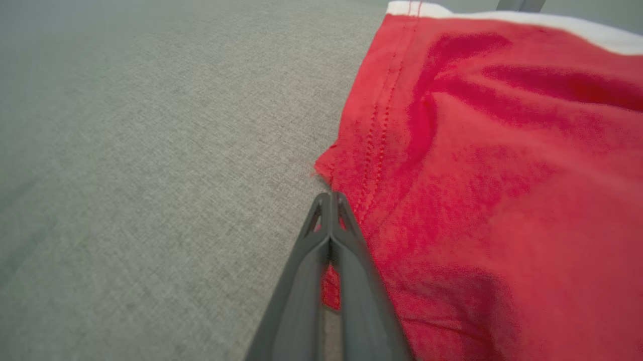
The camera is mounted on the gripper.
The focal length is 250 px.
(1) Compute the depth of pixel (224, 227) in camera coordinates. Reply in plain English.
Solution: The distance from the camera to pixel (224, 227) is 12.2 cm.
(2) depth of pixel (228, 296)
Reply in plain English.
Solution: The camera sees pixel (228, 296) at a depth of 10.0 cm.
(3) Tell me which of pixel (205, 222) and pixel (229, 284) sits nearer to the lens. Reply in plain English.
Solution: Of pixel (205, 222) and pixel (229, 284), the lower depth value goes to pixel (229, 284).
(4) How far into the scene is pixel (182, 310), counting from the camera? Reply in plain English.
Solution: Pixel (182, 310) appears at a camera distance of 9.9 cm.
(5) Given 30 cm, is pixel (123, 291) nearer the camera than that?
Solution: yep
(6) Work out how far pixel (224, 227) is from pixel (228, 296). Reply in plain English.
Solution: The segment joining pixel (224, 227) and pixel (228, 296) has a length of 3.4 cm.
